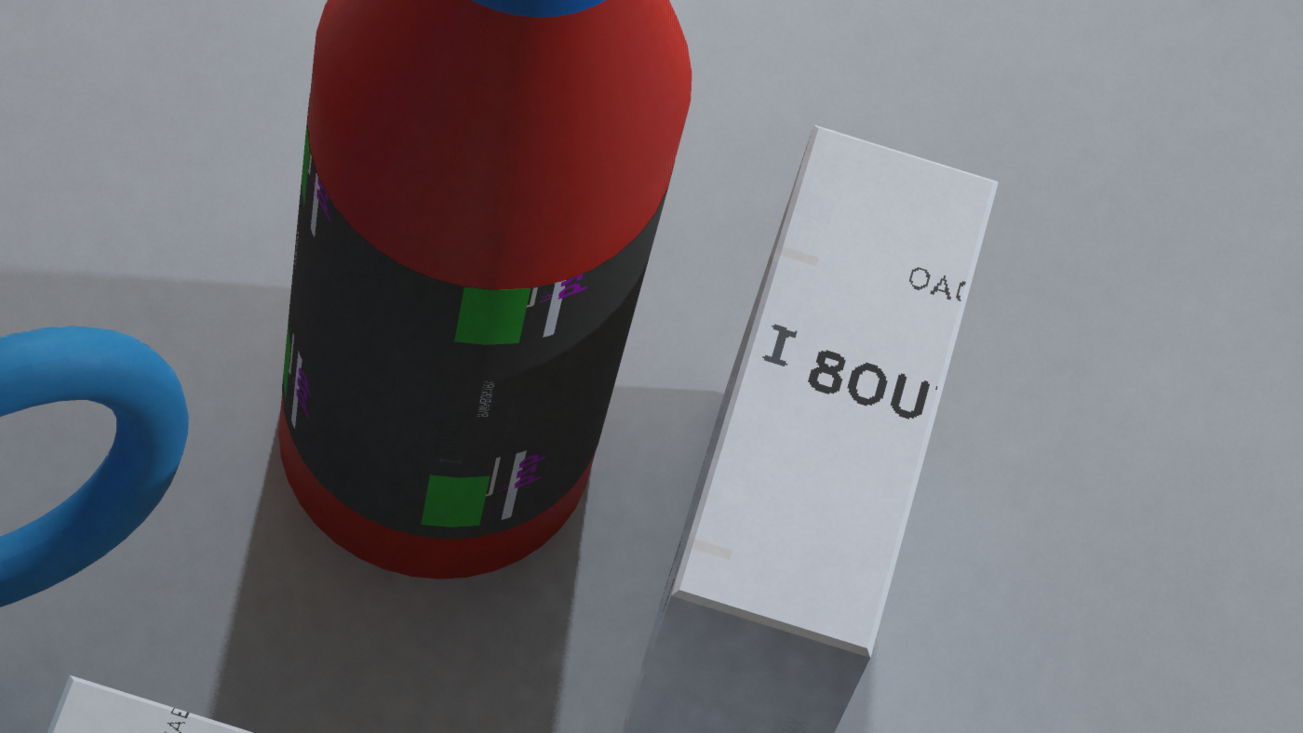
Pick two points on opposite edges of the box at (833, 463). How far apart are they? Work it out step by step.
Real span ≈ 2.8 cm
Endpoints: (714, 427), (915, 488)
Apparent span = sqrt((915 - 714)^2 + (488 - 427)^2) = 210 px
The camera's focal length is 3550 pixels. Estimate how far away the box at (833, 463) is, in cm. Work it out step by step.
Distance = focal length * real span / apparent span = 3550 * 2.8 / 210 = 47.3 cm
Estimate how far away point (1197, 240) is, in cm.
60.0
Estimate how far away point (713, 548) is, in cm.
46.8
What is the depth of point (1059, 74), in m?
0.611
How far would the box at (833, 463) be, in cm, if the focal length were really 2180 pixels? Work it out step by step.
Distance = focal length * real span / apparent span = 2180 * 2.8 / 210 = 29.1 cm
